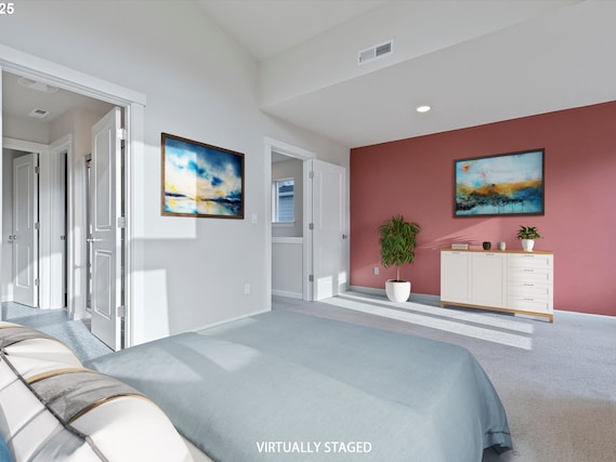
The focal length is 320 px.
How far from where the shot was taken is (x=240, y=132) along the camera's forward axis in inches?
145

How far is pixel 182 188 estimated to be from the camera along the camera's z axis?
122 inches

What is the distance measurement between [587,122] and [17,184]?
25.0ft

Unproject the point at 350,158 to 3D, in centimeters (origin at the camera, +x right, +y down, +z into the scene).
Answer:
(77, -132, 572)

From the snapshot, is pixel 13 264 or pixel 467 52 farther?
pixel 13 264

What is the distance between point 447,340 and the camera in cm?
297

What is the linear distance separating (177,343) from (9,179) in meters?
5.73

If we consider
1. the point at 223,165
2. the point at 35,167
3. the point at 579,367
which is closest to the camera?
the point at 579,367

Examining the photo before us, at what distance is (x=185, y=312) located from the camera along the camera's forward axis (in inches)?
122

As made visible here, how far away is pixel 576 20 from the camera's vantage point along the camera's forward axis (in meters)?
2.24

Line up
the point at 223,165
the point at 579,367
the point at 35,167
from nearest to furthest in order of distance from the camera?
the point at 579,367, the point at 223,165, the point at 35,167

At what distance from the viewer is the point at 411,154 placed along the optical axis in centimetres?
498

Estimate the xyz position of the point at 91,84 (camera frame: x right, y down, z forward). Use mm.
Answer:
(-1656, -1118, 2428)

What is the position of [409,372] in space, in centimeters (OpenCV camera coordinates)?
(35, 48, 107)

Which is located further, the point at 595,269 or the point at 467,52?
the point at 595,269

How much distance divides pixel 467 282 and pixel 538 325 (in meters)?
0.86

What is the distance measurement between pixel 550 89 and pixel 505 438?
348cm

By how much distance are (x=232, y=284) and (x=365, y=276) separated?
264 cm

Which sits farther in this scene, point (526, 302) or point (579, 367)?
point (526, 302)

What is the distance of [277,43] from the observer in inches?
140

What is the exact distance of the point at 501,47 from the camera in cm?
254

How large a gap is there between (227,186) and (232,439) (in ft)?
10.2

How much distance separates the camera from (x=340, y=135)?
4980 mm
